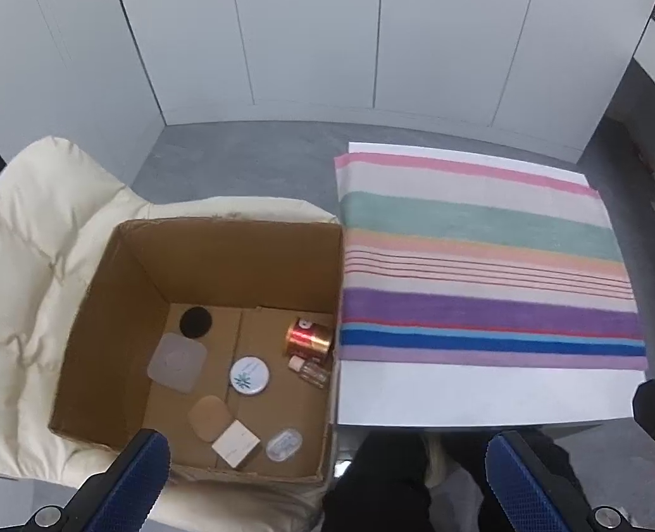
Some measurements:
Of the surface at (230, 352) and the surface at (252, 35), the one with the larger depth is the surface at (252, 35).
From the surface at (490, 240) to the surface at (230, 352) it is 472 mm.
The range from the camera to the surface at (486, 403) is 494 mm.
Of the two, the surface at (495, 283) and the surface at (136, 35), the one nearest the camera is the surface at (495, 283).
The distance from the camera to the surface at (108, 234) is 570 mm.
